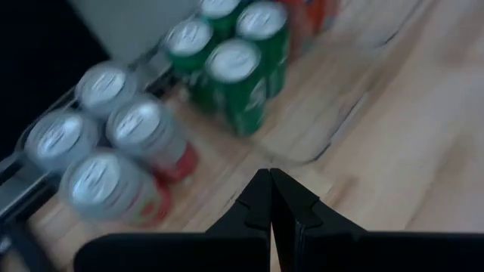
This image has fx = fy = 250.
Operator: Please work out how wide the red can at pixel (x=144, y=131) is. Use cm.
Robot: Approx. 5.4 cm.
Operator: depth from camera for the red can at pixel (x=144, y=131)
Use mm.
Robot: Approx. 238 mm.
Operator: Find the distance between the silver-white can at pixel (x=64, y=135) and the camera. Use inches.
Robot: Approx. 9.5 in.
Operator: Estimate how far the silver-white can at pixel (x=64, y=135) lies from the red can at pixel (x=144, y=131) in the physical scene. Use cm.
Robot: Approx. 8.2 cm.
